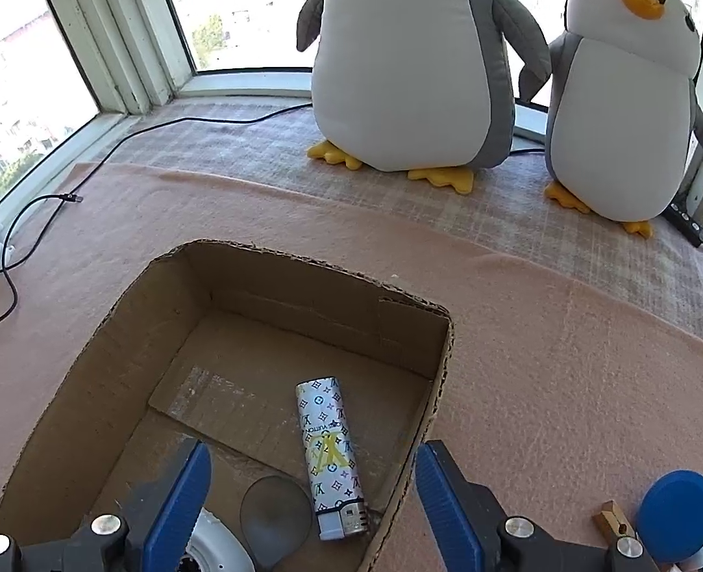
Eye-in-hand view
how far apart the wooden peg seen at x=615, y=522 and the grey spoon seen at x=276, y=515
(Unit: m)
0.176

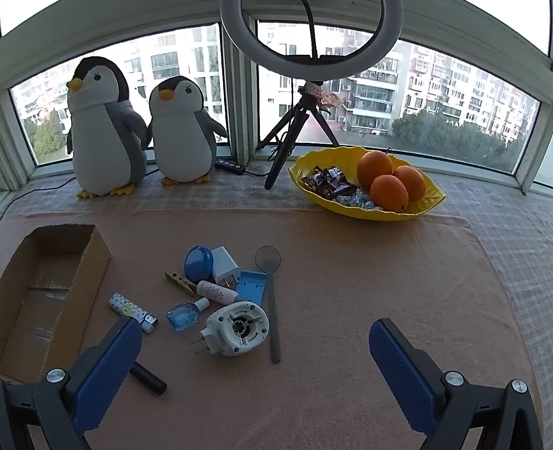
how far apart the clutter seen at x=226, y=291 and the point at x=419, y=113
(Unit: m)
0.589

